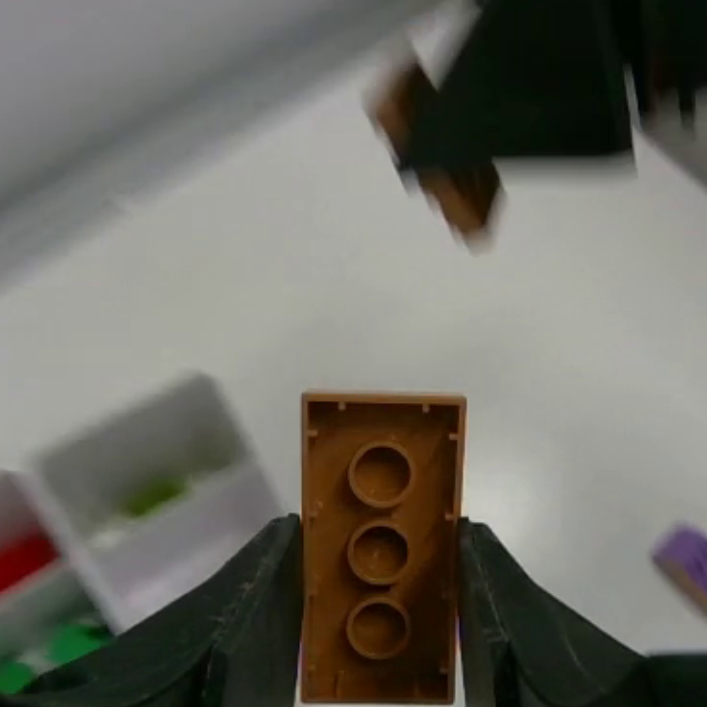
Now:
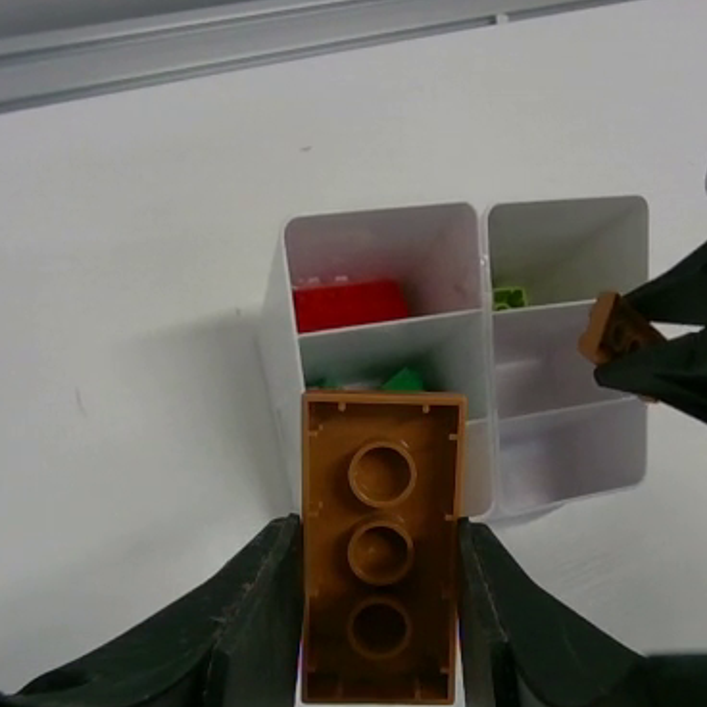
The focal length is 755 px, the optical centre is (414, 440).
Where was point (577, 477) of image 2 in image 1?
hidden
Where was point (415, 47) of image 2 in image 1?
[27, 278]
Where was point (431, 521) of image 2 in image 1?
moved
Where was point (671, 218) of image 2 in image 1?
[348, 322]
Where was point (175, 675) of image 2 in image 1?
on the gripper
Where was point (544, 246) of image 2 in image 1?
[168, 440]
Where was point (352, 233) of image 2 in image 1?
out of view
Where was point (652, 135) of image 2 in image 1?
[302, 251]
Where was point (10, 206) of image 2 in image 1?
out of view
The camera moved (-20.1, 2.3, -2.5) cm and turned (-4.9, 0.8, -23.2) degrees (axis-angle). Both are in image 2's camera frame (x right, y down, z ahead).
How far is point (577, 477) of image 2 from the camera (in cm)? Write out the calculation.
In image 1: hidden, so can't triangulate
Depth by eye ≈ 47.9 cm
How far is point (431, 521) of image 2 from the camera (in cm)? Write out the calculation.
In image 1: it moved, so can't triangulate
Depth by eye ≈ 14.3 cm
